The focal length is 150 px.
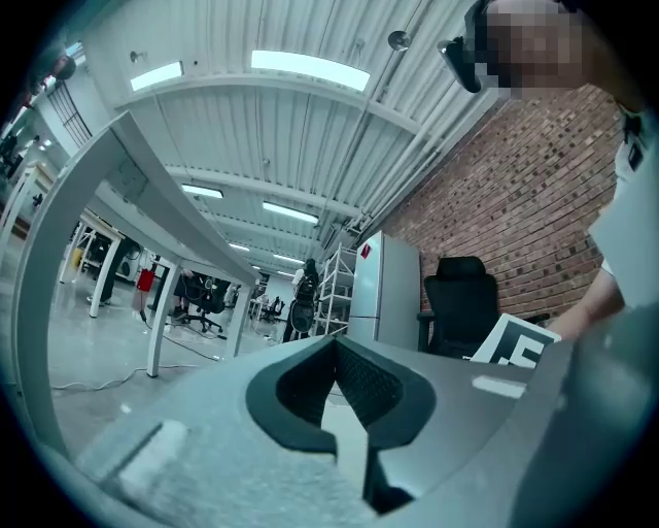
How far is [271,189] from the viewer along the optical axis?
8.897 feet

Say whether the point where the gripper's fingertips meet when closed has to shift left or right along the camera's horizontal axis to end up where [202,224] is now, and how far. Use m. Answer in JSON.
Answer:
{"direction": "left", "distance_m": 0.312}

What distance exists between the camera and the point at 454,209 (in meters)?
1.239

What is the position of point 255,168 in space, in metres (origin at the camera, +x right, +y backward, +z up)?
(-1.411, -2.472, 1.693)

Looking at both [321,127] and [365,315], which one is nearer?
[365,315]

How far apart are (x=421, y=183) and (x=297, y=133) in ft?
6.110

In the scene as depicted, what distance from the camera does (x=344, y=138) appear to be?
1824 millimetres

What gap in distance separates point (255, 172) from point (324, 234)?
2.313m

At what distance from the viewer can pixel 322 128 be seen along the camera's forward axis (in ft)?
5.648

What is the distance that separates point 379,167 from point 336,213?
144.3 centimetres

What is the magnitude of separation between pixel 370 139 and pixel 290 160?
1.287 metres

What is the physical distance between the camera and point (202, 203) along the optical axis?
343.8cm

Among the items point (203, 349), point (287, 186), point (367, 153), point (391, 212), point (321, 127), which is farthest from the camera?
point (287, 186)

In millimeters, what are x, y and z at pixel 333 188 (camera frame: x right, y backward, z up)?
(13, -2591, 1265)

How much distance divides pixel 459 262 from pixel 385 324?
72.8cm

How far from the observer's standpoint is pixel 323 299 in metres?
2.883

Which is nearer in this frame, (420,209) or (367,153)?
(420,209)

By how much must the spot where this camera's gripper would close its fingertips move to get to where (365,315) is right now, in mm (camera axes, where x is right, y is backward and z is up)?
(279, -1202, -429)

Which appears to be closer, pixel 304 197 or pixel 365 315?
pixel 365 315

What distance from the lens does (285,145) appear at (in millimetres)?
2017

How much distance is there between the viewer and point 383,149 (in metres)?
1.866

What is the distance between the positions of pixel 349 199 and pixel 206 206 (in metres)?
4.003

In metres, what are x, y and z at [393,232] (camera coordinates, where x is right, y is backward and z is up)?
(0.942, -2.281, 0.426)

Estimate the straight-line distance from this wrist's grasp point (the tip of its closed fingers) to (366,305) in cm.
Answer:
131.7

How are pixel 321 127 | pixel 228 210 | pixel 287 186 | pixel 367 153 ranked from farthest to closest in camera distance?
pixel 228 210 > pixel 287 186 > pixel 367 153 > pixel 321 127

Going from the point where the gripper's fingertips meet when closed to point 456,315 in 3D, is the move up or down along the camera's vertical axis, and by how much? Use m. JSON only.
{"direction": "down", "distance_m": 0.273}

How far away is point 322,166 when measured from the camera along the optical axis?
2.324 meters
